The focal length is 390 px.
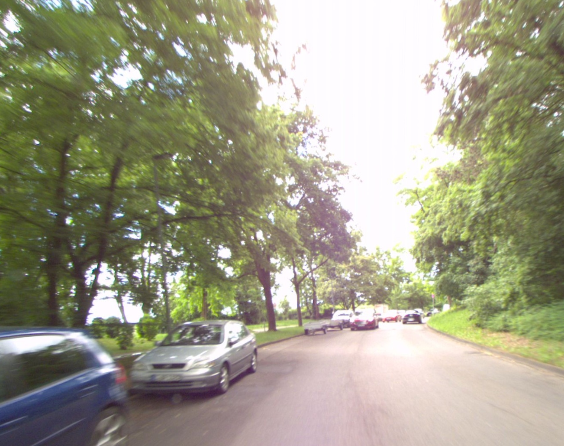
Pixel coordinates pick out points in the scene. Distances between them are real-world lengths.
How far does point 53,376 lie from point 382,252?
64.2 metres

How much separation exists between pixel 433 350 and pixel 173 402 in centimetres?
969

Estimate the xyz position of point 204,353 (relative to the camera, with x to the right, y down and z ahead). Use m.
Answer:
(-1.50, 2.55, 7.70)

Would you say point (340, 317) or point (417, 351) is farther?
point (340, 317)

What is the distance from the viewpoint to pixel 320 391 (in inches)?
297

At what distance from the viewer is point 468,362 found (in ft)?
32.7

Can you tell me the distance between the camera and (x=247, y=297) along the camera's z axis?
56924mm

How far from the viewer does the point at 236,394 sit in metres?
7.67

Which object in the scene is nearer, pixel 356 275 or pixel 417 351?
pixel 417 351

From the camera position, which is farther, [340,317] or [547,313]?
[340,317]

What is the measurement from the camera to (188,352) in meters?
7.88

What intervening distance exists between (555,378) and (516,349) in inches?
155

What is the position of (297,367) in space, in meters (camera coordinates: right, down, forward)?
(0.46, 4.17, 11.01)

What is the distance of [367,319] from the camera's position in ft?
94.6

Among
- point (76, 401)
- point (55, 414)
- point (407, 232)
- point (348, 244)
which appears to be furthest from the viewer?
point (407, 232)

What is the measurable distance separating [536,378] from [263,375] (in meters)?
6.59

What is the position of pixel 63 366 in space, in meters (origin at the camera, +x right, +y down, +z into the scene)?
(-1.98, 1.32, 3.71)

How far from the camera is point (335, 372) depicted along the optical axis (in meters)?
9.77

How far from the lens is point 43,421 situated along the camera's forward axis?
10.2 ft

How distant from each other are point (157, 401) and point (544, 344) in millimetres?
9458

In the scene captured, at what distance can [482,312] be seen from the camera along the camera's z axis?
16.8 metres

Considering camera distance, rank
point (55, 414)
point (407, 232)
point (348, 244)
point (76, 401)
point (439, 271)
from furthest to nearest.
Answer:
point (407, 232) > point (439, 271) > point (348, 244) > point (76, 401) > point (55, 414)

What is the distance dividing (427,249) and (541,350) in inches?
965
